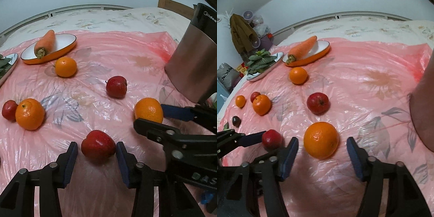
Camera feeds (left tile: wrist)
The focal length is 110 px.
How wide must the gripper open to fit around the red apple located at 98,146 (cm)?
3.1
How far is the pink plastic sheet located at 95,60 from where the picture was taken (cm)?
20.1
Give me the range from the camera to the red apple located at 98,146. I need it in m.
0.097
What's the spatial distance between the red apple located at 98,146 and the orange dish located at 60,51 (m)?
0.229
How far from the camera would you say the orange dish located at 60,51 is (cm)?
20.8
